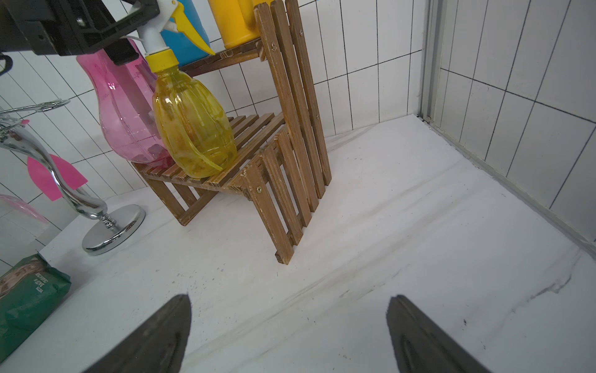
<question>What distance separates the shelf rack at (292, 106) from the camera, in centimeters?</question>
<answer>30.0 cm</answer>
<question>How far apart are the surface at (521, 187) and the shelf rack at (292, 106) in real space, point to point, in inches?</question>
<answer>16.2 in</answer>
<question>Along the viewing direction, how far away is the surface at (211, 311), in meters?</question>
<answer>0.312 m</answer>
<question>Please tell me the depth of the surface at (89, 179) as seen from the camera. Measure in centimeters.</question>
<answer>75.0 cm</answer>
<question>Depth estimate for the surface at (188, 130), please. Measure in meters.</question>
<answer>0.265 m</answer>
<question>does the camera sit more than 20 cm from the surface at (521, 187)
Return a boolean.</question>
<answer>True</answer>
